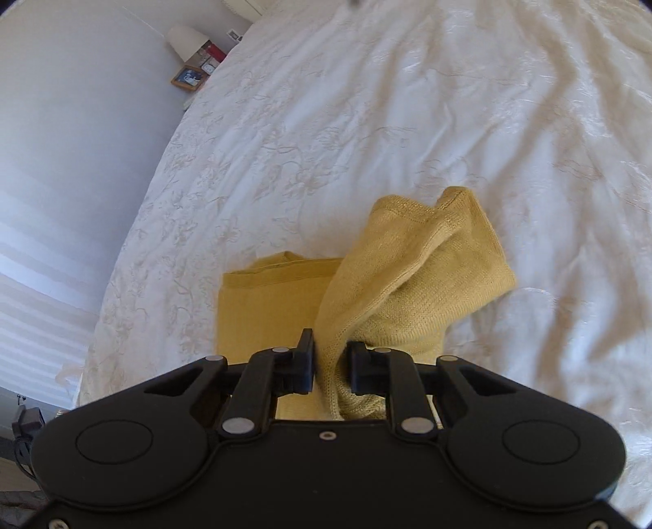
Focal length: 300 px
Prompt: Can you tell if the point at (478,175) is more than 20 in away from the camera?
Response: no

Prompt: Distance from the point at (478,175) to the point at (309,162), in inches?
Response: 8.5

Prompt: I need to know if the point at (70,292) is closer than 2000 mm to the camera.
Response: yes

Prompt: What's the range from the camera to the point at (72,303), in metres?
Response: 1.016

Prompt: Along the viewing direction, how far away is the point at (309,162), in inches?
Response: 14.7

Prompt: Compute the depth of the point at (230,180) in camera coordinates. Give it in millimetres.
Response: 479

